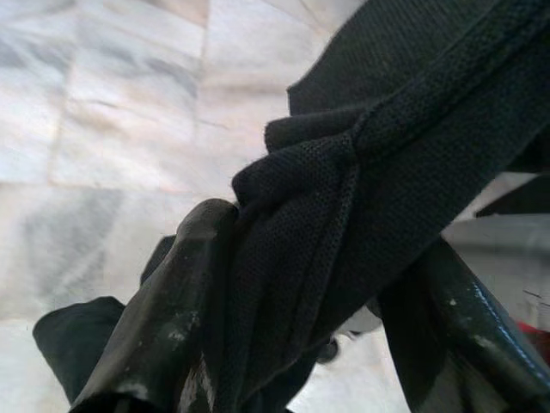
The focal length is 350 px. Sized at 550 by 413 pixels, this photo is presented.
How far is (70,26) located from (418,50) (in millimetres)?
926

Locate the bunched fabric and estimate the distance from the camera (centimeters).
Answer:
[344,206], 6.4 centimeters

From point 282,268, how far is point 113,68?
840 millimetres

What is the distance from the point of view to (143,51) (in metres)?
0.798

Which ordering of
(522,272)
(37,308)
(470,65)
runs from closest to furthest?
(470,65)
(522,272)
(37,308)

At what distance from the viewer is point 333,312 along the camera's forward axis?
7.2cm

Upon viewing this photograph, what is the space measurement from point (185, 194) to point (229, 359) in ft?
2.206

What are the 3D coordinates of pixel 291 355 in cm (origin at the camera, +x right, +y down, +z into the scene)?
(0.4, 3.2, 7.5)

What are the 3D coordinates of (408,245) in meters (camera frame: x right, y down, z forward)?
(0.024, 0.006, 0.061)

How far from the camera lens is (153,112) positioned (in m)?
0.755

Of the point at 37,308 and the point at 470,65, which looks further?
the point at 37,308

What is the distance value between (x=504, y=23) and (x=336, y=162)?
3.4 centimetres

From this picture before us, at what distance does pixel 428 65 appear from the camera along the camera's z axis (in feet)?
0.192

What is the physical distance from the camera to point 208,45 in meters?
0.861

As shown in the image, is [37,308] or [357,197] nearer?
[357,197]

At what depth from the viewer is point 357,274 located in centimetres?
6.7

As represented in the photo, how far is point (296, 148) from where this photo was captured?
0.068 m

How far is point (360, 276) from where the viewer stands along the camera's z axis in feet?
0.218
